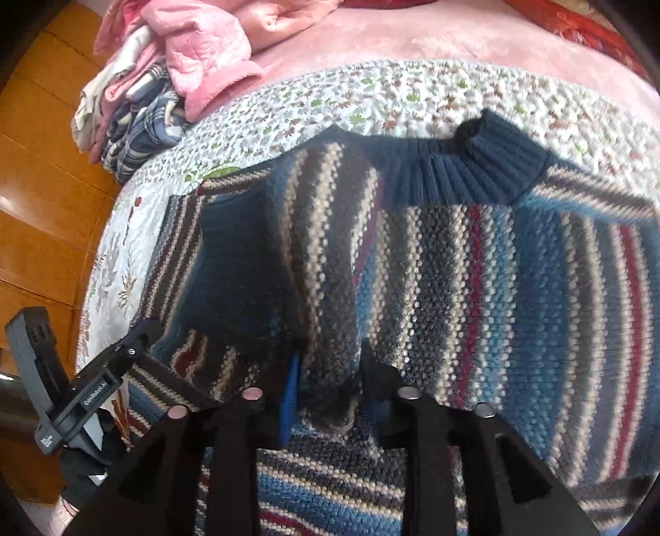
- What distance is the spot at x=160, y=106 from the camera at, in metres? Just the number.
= 0.299
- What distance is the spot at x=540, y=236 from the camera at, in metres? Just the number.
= 0.091
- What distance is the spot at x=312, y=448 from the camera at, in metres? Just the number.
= 0.121
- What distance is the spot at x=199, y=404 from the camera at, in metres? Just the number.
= 0.157
